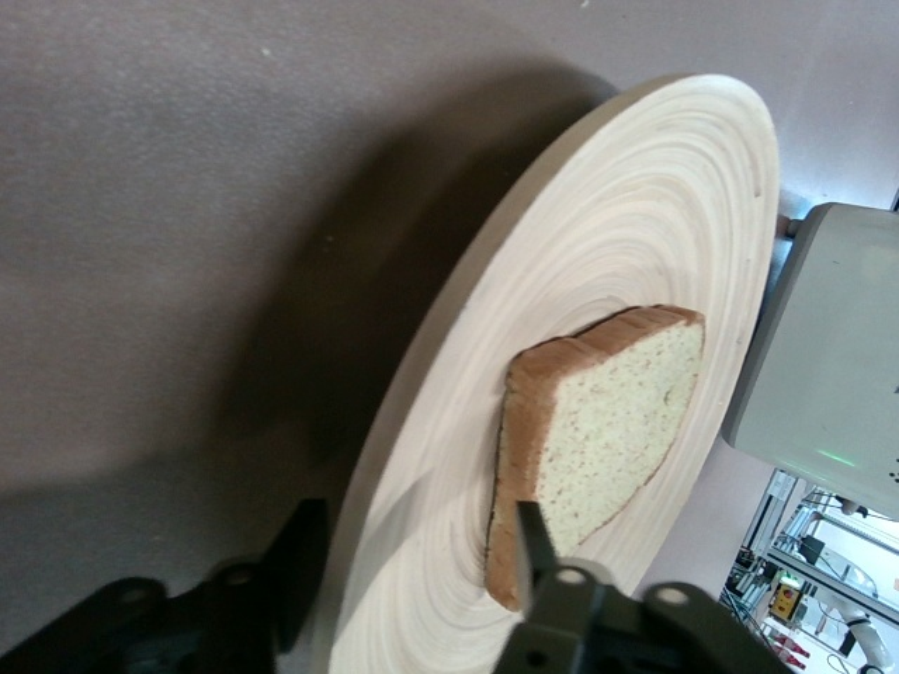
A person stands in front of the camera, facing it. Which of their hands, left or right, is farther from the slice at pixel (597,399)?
right
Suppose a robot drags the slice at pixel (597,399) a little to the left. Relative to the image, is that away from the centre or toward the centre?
toward the centre
